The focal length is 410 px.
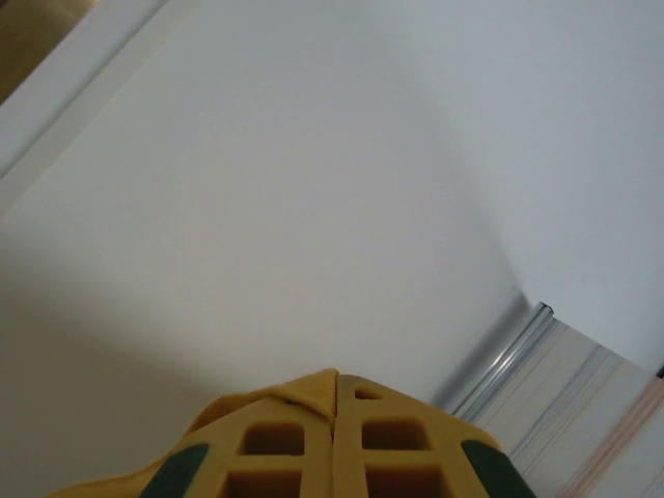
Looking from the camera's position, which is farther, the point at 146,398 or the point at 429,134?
the point at 429,134

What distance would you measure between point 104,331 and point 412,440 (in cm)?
55.7

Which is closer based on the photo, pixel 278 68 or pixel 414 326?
pixel 278 68

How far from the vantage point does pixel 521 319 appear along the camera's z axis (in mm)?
1007

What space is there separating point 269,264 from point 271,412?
0.542m

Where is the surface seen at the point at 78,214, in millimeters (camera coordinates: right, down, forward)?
(-288, -37, 463)

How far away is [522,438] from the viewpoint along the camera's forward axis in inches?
33.24

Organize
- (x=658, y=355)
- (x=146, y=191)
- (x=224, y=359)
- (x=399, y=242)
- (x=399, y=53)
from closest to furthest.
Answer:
1. (x=146, y=191)
2. (x=399, y=53)
3. (x=224, y=359)
4. (x=399, y=242)
5. (x=658, y=355)

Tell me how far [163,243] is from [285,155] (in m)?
0.200

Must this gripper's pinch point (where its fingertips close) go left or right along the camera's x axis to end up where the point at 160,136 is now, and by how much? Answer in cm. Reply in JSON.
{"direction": "left", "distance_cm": 19.8}

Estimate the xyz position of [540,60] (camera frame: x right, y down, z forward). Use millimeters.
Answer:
(378, -331, 713)

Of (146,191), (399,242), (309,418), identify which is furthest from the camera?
(399,242)

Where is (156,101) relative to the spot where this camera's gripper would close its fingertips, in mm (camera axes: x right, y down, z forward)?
(-196, -199, 363)

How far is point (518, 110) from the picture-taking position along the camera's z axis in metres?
0.737

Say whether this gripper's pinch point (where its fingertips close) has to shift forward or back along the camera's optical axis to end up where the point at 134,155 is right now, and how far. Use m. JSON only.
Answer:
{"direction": "forward", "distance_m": 0.374}

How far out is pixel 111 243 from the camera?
0.492 metres

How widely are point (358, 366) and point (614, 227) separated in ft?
2.695

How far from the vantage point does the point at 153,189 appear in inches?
19.35

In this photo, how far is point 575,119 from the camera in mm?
823

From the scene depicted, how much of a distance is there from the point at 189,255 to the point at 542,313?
0.798 meters

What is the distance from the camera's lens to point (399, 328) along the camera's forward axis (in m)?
0.815

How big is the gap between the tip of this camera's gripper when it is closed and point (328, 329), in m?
0.638

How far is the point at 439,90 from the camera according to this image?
637 mm

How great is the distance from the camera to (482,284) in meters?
0.895

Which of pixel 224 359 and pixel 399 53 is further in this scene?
pixel 224 359

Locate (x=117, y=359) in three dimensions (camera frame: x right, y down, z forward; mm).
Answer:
(-289, 156, 552)

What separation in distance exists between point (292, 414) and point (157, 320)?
0.541 metres
